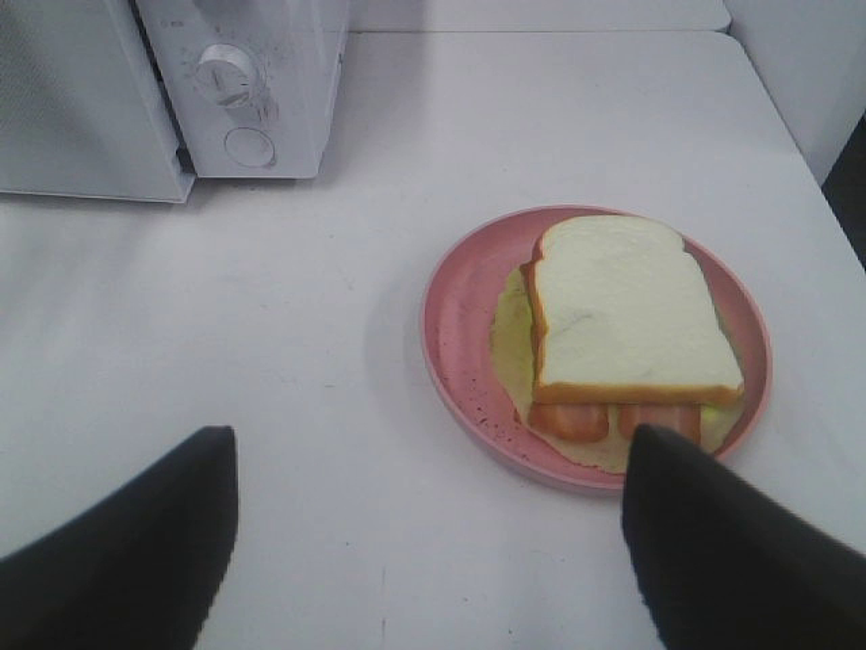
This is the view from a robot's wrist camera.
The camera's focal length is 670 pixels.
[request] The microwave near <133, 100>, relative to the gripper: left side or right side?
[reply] left
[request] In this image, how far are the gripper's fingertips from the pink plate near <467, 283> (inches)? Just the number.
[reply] 13.6
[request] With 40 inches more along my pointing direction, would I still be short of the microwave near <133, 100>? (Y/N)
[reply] N.
